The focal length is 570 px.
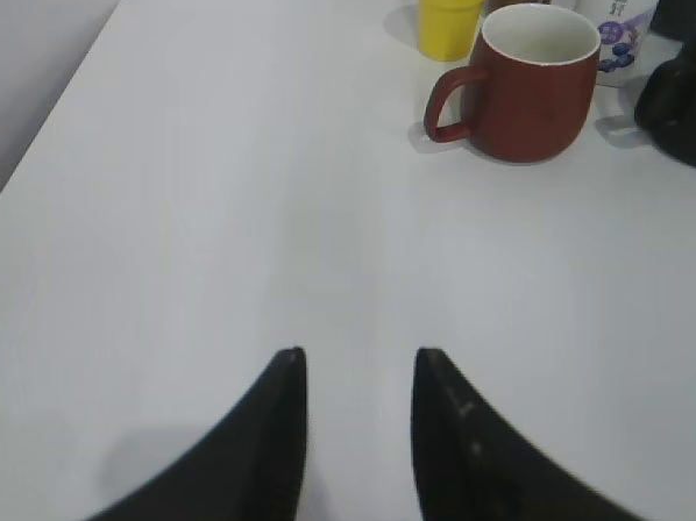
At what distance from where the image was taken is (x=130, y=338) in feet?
1.085

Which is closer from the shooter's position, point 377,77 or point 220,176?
point 220,176

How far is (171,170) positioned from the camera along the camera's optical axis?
0.421 meters

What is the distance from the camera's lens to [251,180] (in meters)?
0.412

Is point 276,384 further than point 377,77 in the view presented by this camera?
No

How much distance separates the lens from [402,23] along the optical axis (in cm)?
54.9

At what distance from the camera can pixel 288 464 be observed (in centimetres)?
9.6

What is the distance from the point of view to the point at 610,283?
348 mm

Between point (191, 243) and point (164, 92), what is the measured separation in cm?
18.0

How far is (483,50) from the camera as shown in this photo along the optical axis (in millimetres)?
377

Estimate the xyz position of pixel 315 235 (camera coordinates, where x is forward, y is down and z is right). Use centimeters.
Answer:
(37.7, -1.7, -2.1)

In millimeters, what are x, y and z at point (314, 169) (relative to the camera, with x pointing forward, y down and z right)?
(419, -67, -24)

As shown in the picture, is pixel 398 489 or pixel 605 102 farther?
pixel 605 102

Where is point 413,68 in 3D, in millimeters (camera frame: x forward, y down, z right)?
(501, -170, 58)

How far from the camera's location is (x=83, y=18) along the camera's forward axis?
1.802ft

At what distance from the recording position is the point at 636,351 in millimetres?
319

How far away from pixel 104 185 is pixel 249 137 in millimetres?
112

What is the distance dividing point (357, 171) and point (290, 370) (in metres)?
0.323

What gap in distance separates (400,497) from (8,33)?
18.45 inches

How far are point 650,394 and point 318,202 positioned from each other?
0.228 meters

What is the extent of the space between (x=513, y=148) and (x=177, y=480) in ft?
1.219

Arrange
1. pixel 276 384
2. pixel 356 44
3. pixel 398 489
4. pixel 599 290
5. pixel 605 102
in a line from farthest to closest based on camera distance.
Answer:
pixel 356 44 → pixel 605 102 → pixel 599 290 → pixel 398 489 → pixel 276 384

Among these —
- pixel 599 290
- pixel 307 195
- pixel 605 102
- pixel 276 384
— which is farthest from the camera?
pixel 605 102
